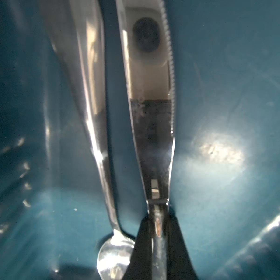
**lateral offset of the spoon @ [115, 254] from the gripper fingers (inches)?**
left by 1.0

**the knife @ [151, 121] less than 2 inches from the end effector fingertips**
no

